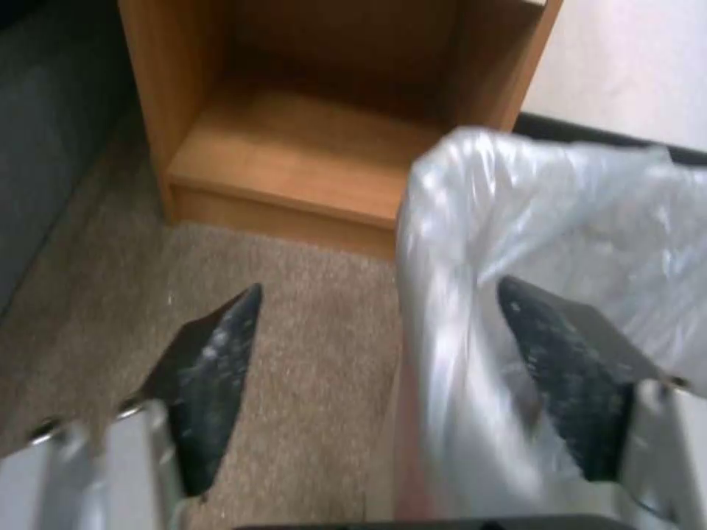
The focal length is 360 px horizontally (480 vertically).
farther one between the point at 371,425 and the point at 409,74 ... The point at 409,74
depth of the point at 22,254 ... 40.6 cm
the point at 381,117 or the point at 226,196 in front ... The point at 226,196
